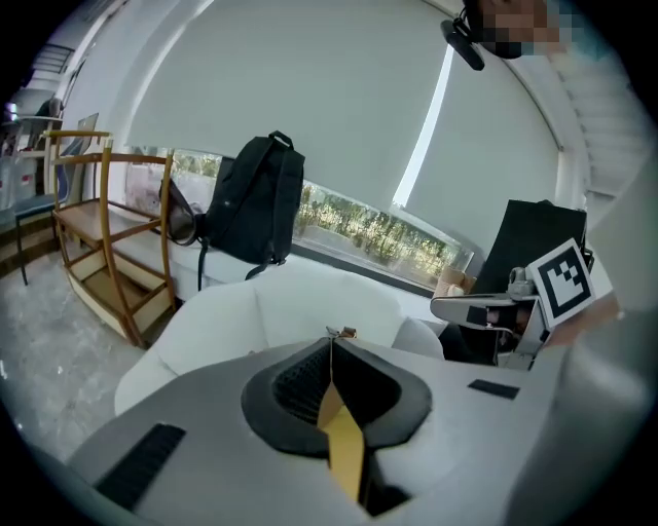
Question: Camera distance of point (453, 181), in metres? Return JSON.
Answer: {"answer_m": 0.622}

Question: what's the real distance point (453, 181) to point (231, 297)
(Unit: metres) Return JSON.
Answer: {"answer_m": 1.039}

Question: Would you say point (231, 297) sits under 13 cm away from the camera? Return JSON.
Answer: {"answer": false}

